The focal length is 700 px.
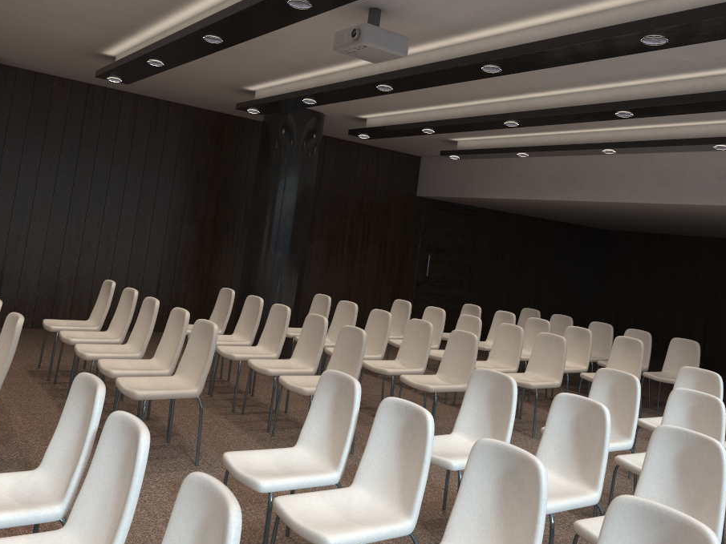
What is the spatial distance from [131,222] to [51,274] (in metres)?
1.17

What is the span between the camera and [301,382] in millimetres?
5513

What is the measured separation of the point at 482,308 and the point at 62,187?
770 centimetres

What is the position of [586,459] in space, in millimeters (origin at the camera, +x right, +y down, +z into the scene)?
(1165, 965, 3800)

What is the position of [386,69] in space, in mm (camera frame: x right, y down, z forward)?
(200, -1746, 5900)

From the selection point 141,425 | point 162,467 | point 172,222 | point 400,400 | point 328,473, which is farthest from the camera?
point 172,222

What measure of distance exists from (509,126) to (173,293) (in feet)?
17.4

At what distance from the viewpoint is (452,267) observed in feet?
42.2

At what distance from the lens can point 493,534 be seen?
2713 millimetres

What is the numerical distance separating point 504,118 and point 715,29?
3240 mm

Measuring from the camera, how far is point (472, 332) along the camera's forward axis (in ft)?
26.1

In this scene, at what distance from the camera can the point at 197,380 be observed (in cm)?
489

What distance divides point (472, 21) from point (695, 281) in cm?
1085

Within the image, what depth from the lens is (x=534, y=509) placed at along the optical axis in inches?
101

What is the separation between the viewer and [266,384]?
7.41 metres

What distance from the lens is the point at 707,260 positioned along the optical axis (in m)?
13.4

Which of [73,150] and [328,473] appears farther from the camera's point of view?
[73,150]

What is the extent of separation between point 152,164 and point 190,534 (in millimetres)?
8130

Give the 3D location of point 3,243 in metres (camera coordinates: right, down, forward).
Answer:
(-4.35, -0.35, 8.61)

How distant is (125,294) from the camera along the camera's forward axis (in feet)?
21.4

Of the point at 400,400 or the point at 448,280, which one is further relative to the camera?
the point at 448,280

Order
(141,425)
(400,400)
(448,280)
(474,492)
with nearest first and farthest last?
(141,425) → (474,492) → (400,400) → (448,280)

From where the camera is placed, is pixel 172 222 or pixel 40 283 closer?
pixel 40 283
